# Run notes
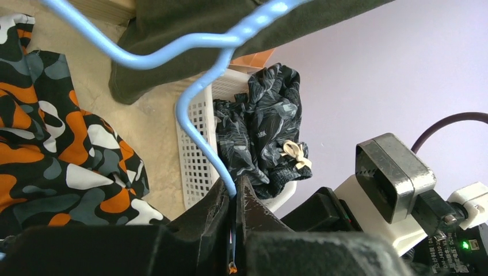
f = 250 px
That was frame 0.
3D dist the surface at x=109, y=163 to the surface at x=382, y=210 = 27.0 cm
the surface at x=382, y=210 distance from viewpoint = 15.0 cm
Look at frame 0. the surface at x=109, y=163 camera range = 27.8 cm
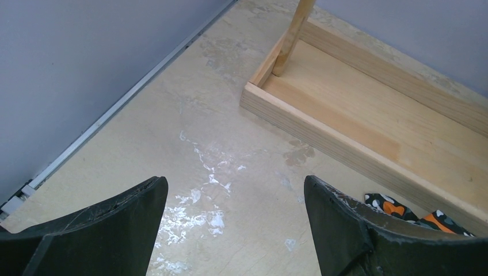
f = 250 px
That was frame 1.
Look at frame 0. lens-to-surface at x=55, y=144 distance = 21.7 cm
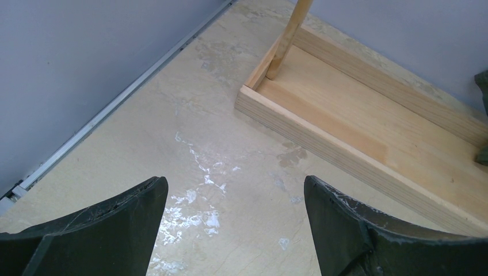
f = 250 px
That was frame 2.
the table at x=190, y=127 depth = 41.5 cm
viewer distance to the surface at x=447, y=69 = 56.7 cm
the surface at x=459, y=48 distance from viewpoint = 52.5 cm
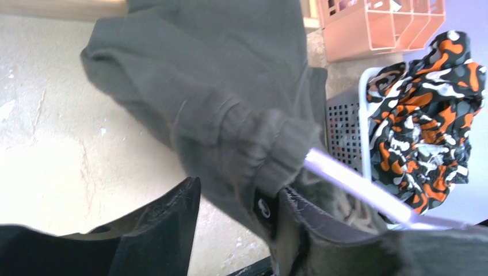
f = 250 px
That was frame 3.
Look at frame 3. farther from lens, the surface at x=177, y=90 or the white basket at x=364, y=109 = The white basket at x=364, y=109
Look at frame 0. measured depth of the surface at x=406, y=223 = 14.5 cm
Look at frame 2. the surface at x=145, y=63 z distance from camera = 47.4 cm
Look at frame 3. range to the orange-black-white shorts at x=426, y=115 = 38.8 cm
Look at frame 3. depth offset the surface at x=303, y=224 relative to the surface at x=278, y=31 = -21.4 cm
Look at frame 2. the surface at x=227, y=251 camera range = 34.3 cm
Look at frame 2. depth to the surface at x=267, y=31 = 55.7 cm
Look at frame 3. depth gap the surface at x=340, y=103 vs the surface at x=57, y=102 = 17.0 cm
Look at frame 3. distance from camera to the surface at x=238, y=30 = 27.1 cm
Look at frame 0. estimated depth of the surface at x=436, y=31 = 50.6 cm
